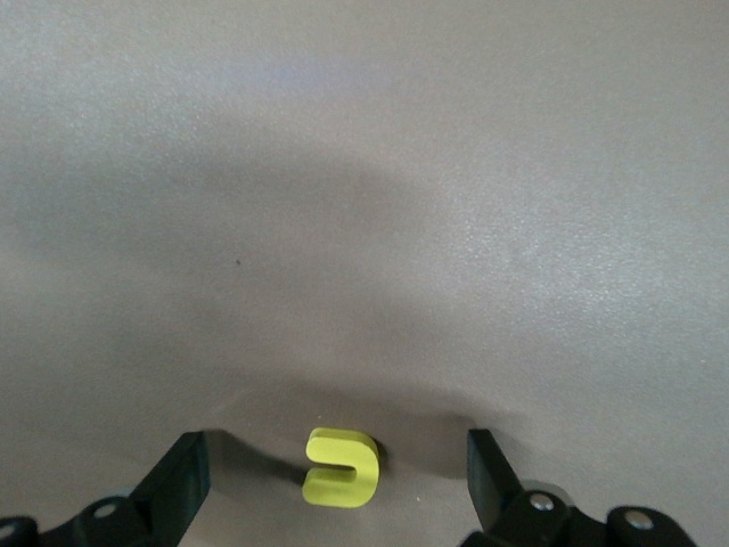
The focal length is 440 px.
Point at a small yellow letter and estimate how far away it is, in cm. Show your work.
Location: (350, 489)
Edge pixels: (338, 506), (346, 430)
Apparent span = √((346 − 338)² + (506 − 430)²) = 76 px
Real span ≈ 2.4 cm
Distance from the camera = focal length × real span / apparent span = 440 × 2.4 / 76 = 13.9 cm
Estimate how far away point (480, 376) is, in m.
0.14
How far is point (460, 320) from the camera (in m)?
0.14
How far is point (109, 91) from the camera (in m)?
0.14
